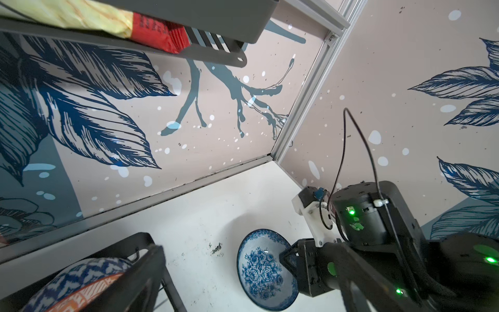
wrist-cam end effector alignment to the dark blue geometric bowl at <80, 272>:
left 17 cm and down 10 cm
